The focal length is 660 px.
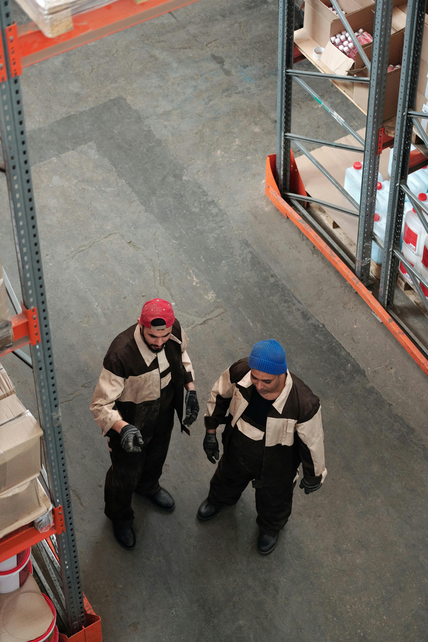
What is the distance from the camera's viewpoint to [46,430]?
3.33 m

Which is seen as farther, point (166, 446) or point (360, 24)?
point (360, 24)

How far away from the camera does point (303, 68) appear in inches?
344

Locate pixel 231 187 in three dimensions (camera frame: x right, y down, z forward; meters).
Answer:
(0.21, -1.57, 7.75)

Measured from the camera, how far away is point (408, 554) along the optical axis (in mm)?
5066

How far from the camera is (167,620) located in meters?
4.75

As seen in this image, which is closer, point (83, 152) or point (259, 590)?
point (259, 590)

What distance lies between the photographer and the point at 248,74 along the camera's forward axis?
8.98m

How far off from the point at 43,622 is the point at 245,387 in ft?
6.11

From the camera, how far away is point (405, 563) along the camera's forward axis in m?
5.02

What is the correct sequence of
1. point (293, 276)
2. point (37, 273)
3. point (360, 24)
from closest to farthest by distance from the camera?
point (37, 273), point (360, 24), point (293, 276)

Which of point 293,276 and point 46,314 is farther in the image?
point 293,276

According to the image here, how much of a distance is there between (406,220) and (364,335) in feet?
3.80

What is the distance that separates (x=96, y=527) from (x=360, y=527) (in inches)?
82.1

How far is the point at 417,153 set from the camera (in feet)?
20.3

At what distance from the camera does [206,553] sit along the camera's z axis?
5074 mm

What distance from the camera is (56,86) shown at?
29.5ft

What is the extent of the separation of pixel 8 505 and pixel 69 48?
7.05 ft

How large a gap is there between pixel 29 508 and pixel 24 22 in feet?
27.9

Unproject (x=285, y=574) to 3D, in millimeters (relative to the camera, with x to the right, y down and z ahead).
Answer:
(538, 1914, 4977)

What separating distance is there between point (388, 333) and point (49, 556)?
148 inches

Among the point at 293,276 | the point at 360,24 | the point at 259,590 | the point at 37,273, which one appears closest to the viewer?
the point at 37,273

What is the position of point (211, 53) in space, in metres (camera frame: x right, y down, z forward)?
(-0.03, -3.76, 9.28)
